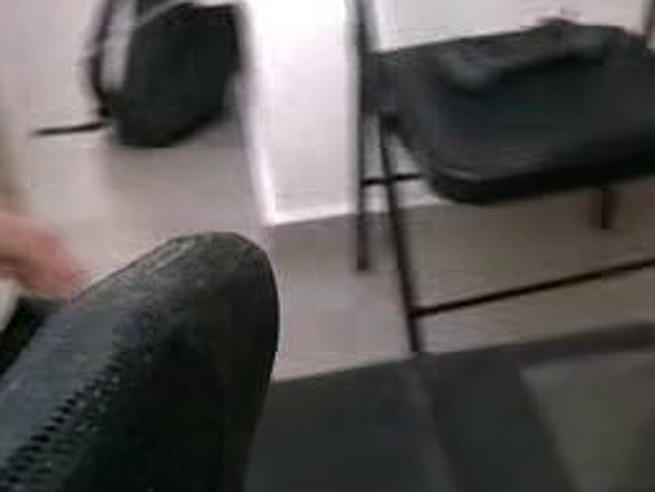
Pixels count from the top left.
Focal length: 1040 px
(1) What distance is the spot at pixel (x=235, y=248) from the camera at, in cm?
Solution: approx. 10cm
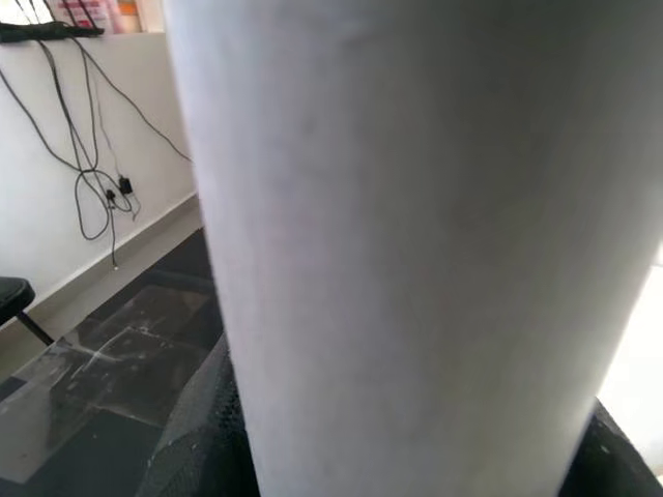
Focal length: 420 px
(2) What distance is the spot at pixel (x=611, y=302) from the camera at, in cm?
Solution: approx. 6cm
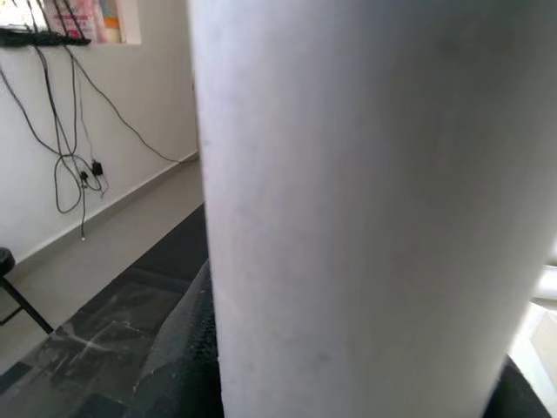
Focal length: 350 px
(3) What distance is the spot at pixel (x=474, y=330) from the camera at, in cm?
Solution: approx. 6cm
